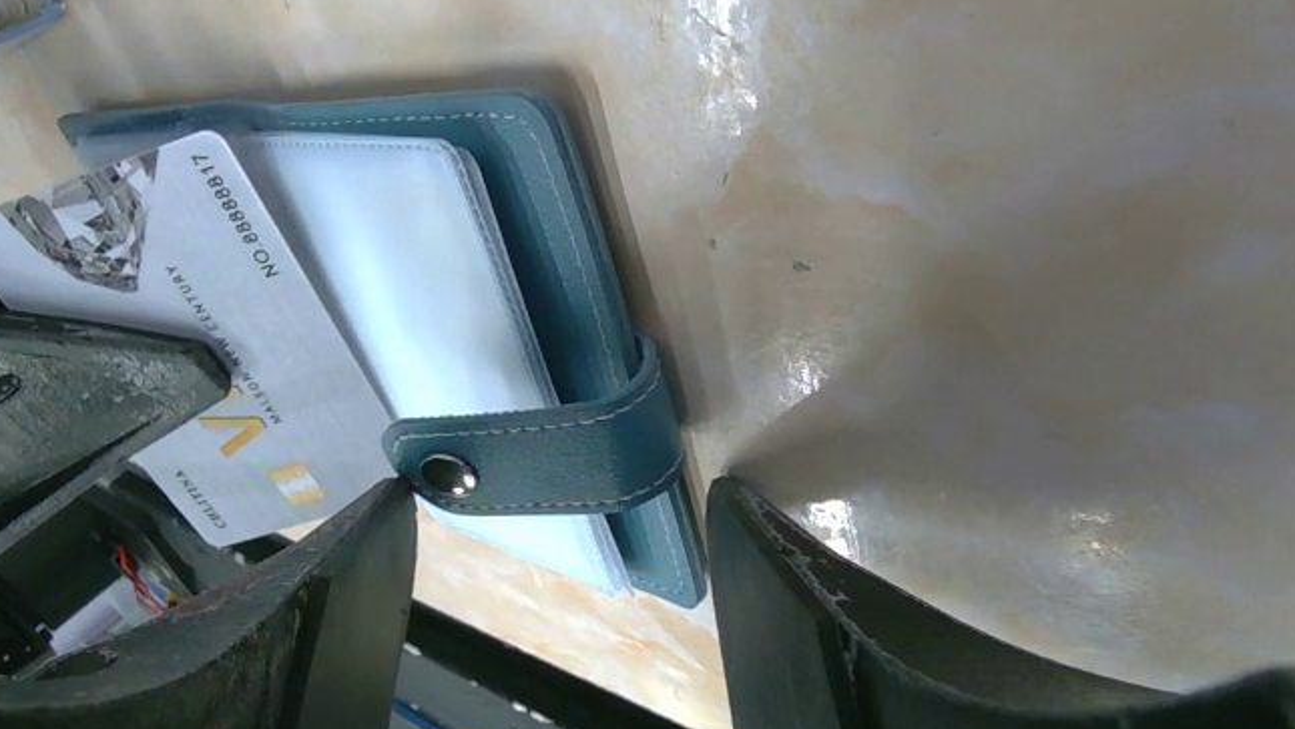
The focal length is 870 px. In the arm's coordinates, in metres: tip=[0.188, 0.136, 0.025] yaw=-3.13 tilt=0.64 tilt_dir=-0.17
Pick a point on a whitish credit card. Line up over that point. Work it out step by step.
Whitish credit card: at (143, 248)
Where the gripper would land: (614, 437)
Error right in the image ≈ -0.077 m
Error up in the image ≈ 0.029 m
Image right, in the arm's axes = (cos(yaw), sin(yaw)) = (cos(-3.13), sin(-3.13)) = (-1.000, -0.012)
Image up, in the arm's axes = (-sin(yaw), cos(yaw)) = (0.012, -1.000)
Move = error right × image right + error up × image up = -0.077 × (-1.000, -0.012) + 0.029 × (0.012, -1.000) = (0.077, -0.028) m
New position = tip + move = (0.188, 0.136) + (0.077, -0.028) = (0.265, 0.108) m
Length of the move = √(0.077² + (-0.028)²) = 0.082 m
Lined up already (within 0.02 m)? 0.082 ≥ 0.02, so no
